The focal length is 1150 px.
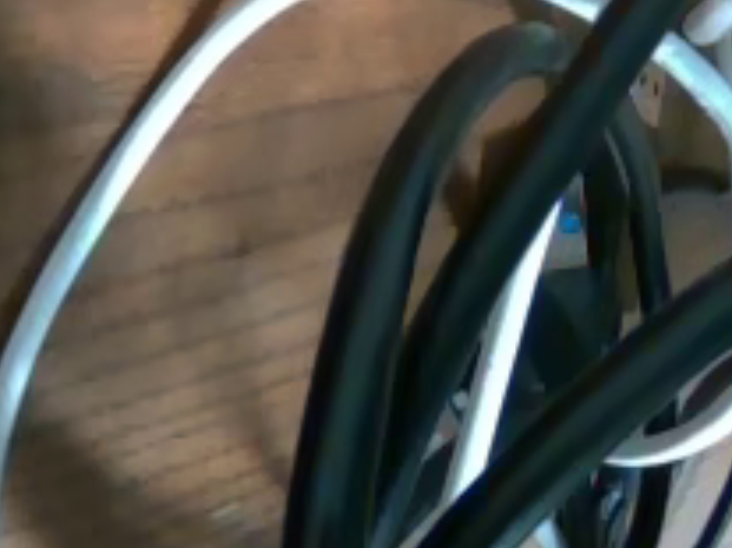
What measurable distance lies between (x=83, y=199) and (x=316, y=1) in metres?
0.034

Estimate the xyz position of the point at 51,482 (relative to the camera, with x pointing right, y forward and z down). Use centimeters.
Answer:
(-3.4, 12.0, 2.2)

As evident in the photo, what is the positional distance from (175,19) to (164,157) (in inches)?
0.54

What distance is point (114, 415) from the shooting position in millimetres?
124

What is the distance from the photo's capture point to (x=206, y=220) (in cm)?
12.5

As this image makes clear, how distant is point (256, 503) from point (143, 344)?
1.36 inches

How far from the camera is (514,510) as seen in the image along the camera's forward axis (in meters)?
0.087

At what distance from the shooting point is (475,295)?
9.6cm

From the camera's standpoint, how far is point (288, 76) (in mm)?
127

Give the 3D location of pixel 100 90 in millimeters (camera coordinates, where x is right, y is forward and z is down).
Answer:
(-25, 109, -17)

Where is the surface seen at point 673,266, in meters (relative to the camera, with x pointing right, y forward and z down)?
(0.053, 0.207, -0.001)

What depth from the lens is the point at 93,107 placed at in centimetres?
10.9

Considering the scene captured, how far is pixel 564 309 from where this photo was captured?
16.0 cm

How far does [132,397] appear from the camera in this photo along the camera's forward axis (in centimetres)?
12.5

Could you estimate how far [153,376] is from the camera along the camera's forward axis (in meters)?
0.126
